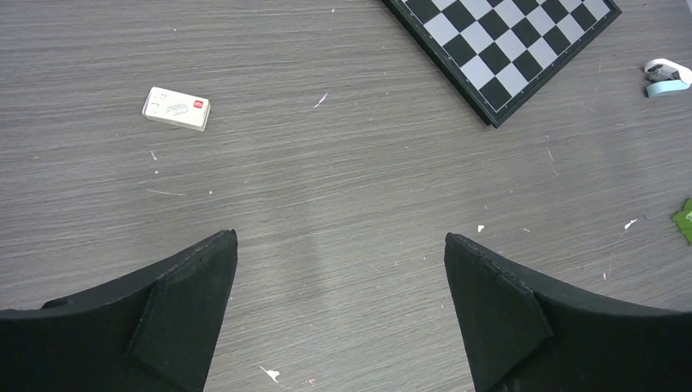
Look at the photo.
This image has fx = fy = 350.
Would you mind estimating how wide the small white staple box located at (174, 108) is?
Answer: Approximately 3.3 cm.
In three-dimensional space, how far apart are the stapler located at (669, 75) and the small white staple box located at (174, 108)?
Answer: Roughly 68.5 cm.
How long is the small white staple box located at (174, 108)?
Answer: Approximately 6.0 cm.
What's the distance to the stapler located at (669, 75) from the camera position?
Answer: Its depth is about 52.3 cm.
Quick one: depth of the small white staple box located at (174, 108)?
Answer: 34.9 cm from the camera.
